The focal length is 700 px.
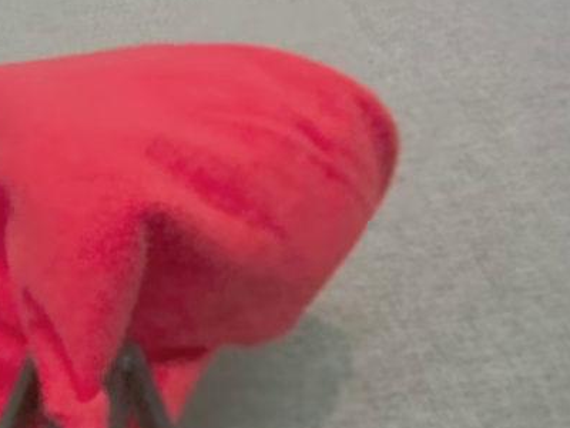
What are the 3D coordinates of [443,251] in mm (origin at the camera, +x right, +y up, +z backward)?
(36, -9, -181)

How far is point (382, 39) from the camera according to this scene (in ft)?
0.855

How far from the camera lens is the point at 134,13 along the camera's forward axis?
28.6 centimetres

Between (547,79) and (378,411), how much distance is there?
13.3cm

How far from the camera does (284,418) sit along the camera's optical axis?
0.144 m

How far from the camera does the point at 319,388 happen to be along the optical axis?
15.0 centimetres

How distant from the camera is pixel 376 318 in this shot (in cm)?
16.4

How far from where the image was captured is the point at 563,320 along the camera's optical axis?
0.167 m

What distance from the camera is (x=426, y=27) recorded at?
0.266 metres

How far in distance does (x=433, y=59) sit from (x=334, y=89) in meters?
0.141

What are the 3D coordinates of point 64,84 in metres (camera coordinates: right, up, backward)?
(-0.033, 0.020, -0.103)

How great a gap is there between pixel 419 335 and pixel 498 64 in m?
0.114

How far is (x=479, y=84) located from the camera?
0.774ft

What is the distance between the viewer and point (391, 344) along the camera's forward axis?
0.523 feet

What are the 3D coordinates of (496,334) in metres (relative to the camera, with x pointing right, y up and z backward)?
(0.044, -0.026, -0.163)
